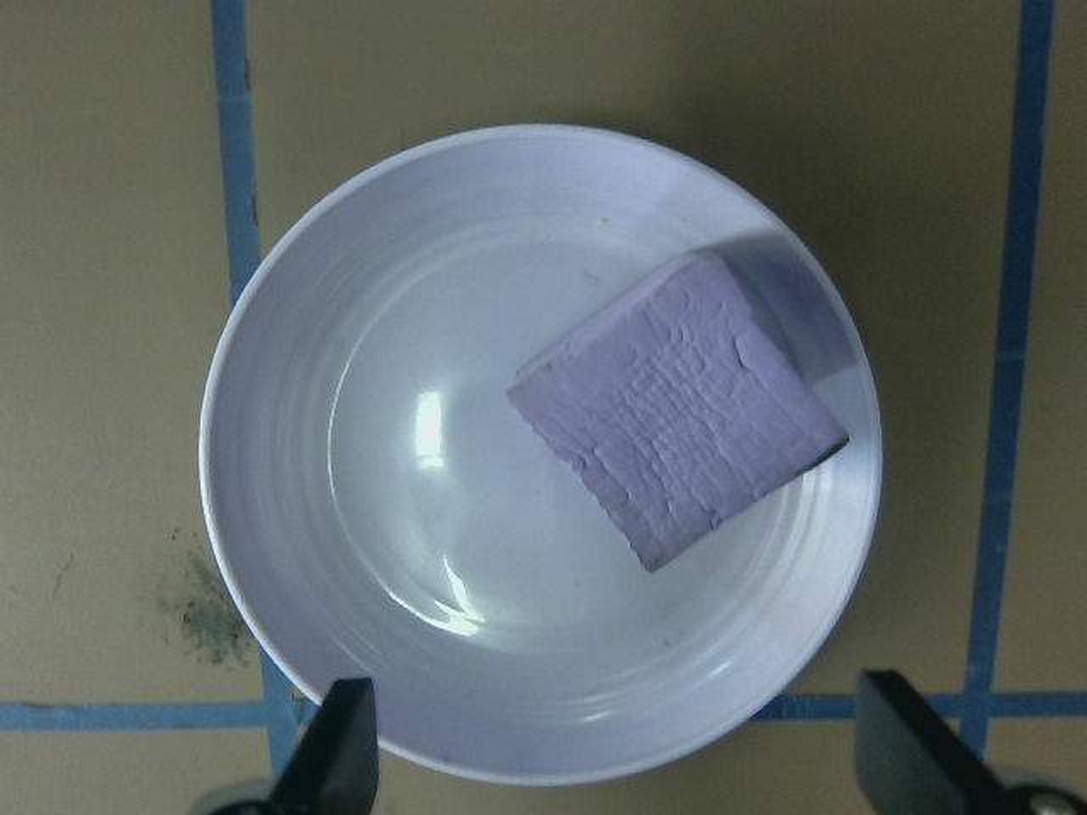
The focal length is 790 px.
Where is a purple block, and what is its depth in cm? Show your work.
Location: (676, 411)
Endpoints: (602, 311), (742, 507)
Apparent size = √((742 - 602)² + (507 - 311)²) = 241 px
Real size ≈ 5.9 cm
Depth = focal length · real size / apparent size = 790 · 5.9 / 241 = 19.3 cm
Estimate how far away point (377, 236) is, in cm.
22.5
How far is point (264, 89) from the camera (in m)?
0.234
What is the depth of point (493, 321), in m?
0.241
